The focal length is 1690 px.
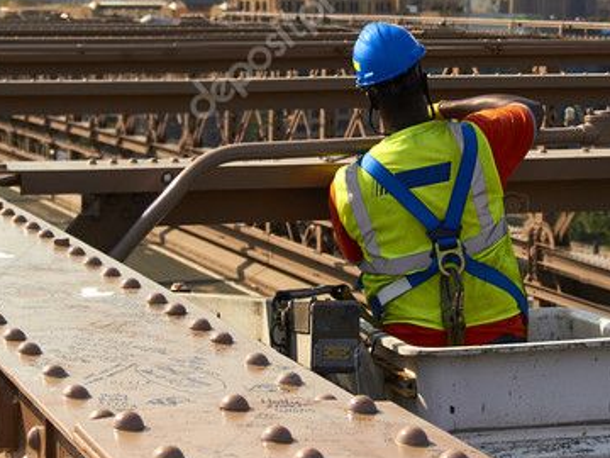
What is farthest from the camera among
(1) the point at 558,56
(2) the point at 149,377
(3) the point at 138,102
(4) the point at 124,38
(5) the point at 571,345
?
(4) the point at 124,38

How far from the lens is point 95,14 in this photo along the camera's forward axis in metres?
42.4

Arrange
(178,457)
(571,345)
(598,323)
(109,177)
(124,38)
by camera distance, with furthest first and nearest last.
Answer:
1. (124,38)
2. (109,177)
3. (598,323)
4. (571,345)
5. (178,457)

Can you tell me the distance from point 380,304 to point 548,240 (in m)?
11.1

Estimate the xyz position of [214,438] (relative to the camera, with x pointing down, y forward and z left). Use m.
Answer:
(0.32, 2.64, 0.14)

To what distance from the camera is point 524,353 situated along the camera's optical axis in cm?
370

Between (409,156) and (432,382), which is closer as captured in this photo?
(432,382)

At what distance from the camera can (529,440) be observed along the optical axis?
371 cm

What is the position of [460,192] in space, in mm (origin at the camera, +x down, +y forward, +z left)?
(-102, 4692, -425)

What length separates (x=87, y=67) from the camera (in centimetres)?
1415

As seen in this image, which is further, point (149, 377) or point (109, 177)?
point (109, 177)

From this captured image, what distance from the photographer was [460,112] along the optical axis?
523cm

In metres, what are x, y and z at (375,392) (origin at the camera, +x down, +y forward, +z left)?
(0.37, 3.90, -0.16)

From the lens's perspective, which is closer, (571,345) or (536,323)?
(571,345)

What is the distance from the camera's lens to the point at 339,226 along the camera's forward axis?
495cm

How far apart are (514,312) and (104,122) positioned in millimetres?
31294

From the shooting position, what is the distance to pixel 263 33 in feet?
67.2

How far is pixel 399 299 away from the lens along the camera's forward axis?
464 cm

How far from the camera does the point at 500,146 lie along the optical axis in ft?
16.6

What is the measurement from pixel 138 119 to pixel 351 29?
6.61 metres

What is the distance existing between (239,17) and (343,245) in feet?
91.8

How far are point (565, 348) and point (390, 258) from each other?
1028 millimetres

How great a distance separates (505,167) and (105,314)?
1.93 meters
